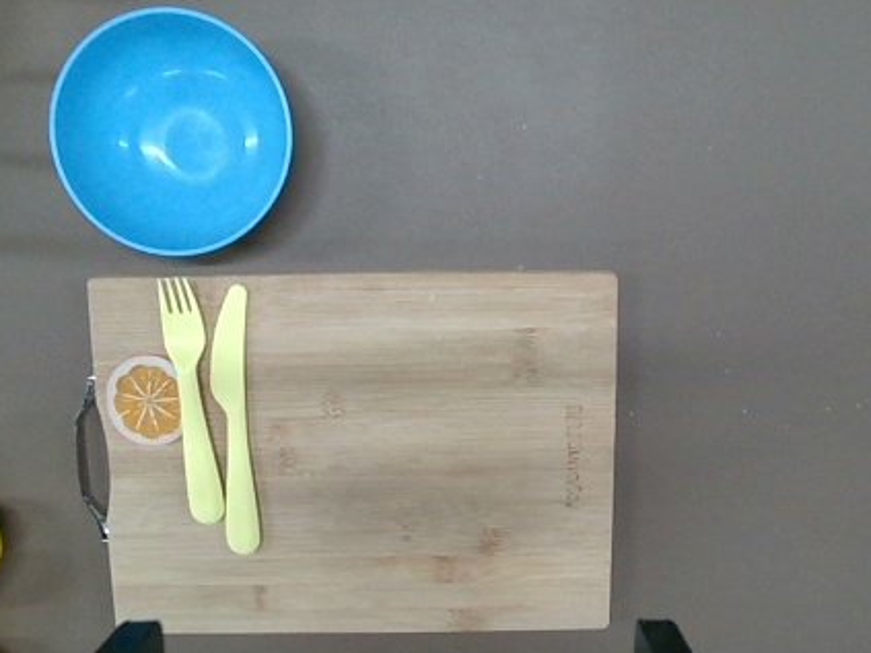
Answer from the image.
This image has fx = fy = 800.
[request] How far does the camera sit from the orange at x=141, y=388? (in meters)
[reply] 0.496 meters
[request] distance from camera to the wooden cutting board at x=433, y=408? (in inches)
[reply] 19.9 inches
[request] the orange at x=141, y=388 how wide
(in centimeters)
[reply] 4.4 centimeters
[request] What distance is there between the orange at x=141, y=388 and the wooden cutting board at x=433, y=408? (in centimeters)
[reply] 18.3 centimeters
